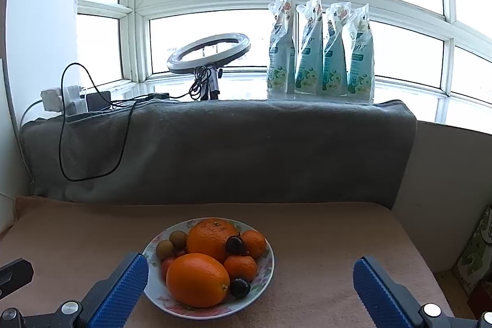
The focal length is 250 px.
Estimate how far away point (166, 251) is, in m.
0.324
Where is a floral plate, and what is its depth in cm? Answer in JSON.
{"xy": [265, 267], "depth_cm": 30.8}
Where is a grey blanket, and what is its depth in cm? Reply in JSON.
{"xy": [215, 148], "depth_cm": 39.0}
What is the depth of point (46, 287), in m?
0.274
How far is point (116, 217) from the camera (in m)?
0.434
